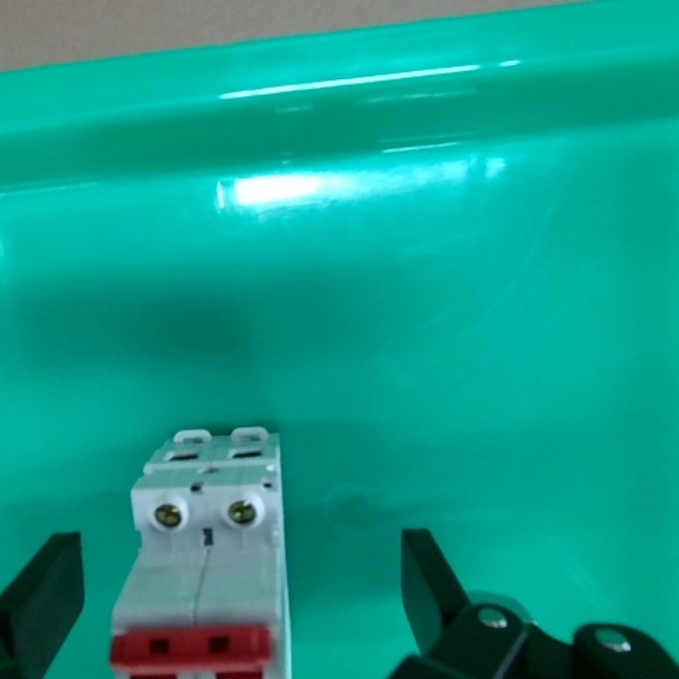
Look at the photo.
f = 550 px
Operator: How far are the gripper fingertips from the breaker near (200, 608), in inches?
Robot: 2.0
